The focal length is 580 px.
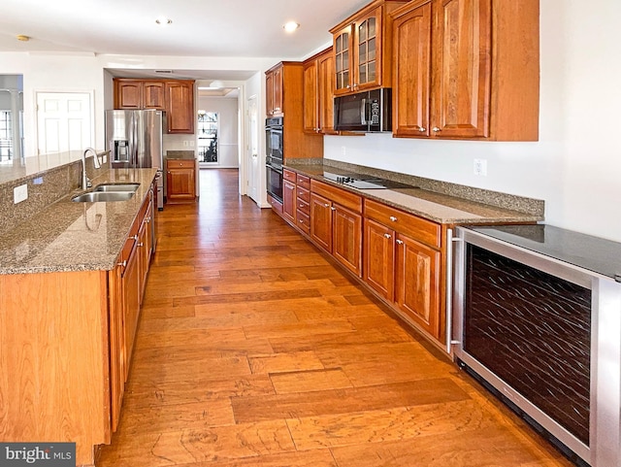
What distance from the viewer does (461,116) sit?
3.41 metres

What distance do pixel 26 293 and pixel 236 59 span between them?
750 cm

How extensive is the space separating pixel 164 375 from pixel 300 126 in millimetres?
5516

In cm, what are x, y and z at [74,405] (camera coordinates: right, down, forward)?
(-87, 63, 215)

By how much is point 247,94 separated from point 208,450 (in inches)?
356

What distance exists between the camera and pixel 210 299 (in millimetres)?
4441

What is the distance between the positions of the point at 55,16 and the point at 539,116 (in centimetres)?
507

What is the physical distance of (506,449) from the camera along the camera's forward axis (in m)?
2.34

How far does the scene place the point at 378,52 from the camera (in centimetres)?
446

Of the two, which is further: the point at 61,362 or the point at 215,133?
the point at 215,133

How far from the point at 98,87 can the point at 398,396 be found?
7575 mm

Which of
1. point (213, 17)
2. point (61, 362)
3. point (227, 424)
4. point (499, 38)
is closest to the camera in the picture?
point (61, 362)

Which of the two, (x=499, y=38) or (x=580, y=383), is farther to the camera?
(x=499, y=38)

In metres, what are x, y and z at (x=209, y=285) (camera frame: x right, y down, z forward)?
(-0.84, 0.43, 4.83)

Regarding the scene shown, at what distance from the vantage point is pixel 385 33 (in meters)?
4.42

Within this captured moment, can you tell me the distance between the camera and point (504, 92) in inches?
123

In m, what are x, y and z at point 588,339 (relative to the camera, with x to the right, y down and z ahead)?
(0.99, 0.38, 2.08)

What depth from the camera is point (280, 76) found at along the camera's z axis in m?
8.12

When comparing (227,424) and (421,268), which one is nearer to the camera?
(227,424)

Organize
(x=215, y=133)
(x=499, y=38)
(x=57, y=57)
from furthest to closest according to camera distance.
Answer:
(x=215, y=133)
(x=57, y=57)
(x=499, y=38)

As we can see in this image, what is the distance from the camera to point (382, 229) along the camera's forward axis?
4098 mm

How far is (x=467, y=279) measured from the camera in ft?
9.82

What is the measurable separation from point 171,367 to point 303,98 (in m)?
5.51
